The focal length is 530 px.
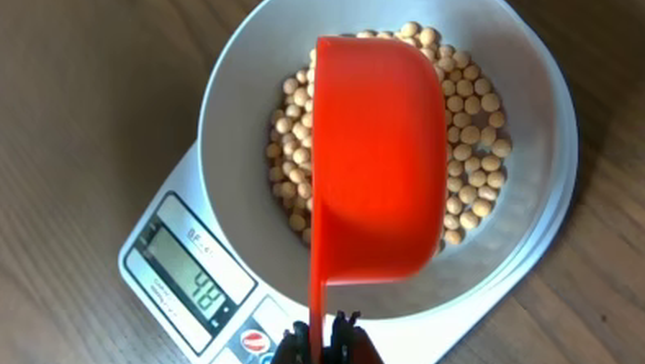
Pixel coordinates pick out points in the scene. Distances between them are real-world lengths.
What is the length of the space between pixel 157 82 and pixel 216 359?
0.15m

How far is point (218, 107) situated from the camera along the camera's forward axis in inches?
7.64

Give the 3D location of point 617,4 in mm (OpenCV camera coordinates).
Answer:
(124, -74, 224)

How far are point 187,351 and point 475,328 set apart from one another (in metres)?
0.14

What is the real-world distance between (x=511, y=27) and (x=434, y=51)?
4.3cm

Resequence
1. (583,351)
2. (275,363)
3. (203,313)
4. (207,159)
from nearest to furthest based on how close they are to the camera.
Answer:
(275,363), (207,159), (583,351), (203,313)

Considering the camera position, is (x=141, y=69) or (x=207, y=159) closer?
(x=207, y=159)

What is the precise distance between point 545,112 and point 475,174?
0.123ft

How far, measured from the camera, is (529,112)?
17.9 cm

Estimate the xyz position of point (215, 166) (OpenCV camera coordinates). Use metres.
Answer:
(-0.039, -0.006, 0.194)

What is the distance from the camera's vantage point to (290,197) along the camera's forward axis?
211 millimetres

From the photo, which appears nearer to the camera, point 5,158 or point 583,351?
point 583,351

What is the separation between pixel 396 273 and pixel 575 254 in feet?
0.50

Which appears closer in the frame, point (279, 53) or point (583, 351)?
point (279, 53)

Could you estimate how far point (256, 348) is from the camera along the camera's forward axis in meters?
0.25

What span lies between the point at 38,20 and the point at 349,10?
0.24 meters

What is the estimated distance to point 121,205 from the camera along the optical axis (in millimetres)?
305

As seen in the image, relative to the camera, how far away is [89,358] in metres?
0.31

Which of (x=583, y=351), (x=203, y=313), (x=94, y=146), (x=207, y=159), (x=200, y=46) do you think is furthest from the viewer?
(x=94, y=146)

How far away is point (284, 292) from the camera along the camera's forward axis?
0.18m

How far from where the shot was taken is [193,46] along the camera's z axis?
0.29 m

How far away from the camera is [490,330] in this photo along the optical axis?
23.6cm

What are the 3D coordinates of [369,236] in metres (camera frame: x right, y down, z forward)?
(0.009, 0.010, 0.100)
